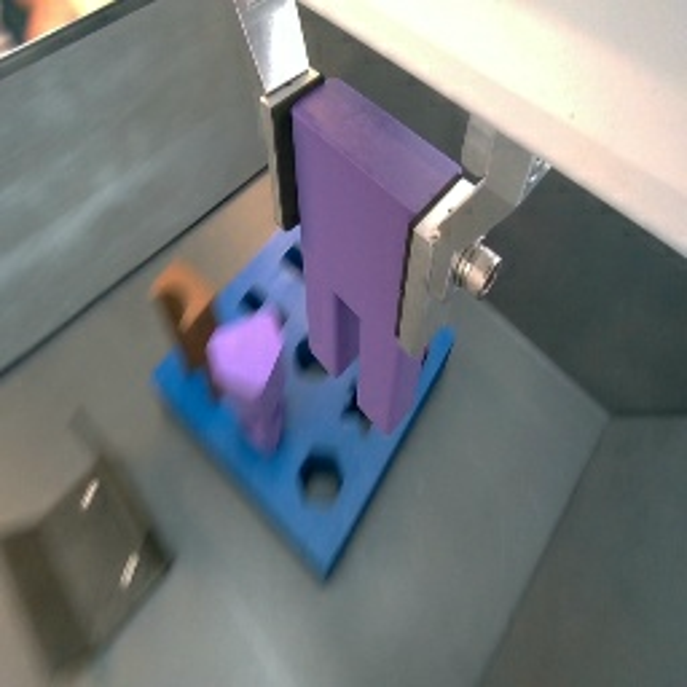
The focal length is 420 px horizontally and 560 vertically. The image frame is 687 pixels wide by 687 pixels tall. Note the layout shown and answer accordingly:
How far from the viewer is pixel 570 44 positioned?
6.1cm

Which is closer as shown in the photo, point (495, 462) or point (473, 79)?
point (473, 79)

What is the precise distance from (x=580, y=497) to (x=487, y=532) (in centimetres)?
10.1

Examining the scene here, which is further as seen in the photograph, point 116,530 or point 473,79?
point 116,530

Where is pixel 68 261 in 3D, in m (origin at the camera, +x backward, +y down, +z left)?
(-0.504, -0.074, 0.325)

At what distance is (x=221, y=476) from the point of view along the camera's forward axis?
17.07 inches

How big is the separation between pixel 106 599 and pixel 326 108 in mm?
396

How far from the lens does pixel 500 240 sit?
0.488 meters

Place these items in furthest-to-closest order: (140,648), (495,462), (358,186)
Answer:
1. (495,462)
2. (140,648)
3. (358,186)

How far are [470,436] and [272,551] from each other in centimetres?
22.8

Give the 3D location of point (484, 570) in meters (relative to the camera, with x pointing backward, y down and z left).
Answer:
(-0.400, 0.164, -0.143)

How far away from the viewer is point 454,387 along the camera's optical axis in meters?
0.481

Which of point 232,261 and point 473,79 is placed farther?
point 232,261

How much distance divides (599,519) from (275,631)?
0.313 m

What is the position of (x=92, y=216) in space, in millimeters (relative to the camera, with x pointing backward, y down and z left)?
(-515, -119, 301)

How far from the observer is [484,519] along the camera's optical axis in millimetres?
419

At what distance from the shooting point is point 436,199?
11.4 centimetres

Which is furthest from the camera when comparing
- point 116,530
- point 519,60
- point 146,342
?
point 146,342

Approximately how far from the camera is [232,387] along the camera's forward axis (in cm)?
31.4

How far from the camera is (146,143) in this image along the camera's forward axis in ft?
1.779

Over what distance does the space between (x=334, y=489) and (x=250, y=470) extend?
8.9 centimetres

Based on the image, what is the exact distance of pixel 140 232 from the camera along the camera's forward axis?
54.2cm

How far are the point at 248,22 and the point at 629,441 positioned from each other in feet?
1.554
